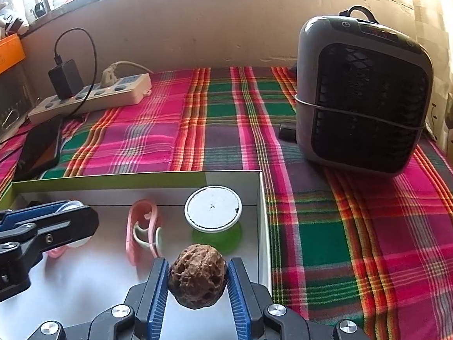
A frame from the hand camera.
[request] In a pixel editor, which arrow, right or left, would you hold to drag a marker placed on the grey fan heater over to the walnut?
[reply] Left
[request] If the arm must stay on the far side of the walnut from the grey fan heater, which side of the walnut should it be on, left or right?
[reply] Left
